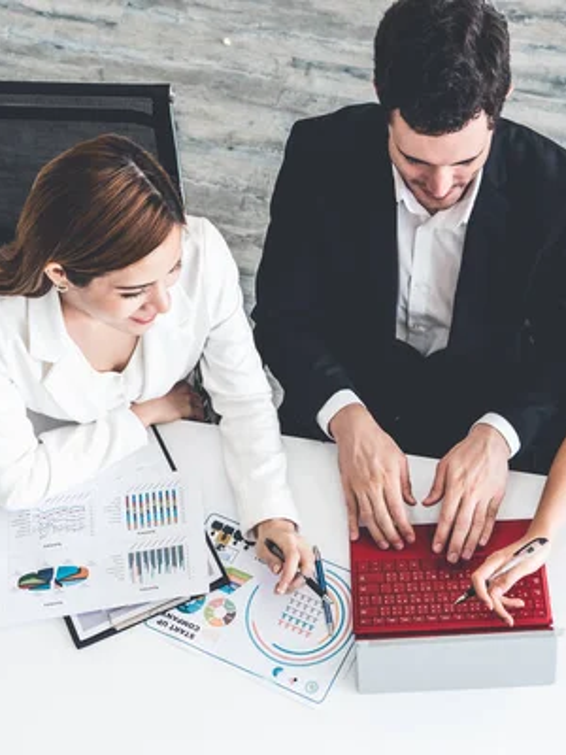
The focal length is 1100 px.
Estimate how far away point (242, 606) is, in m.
1.561
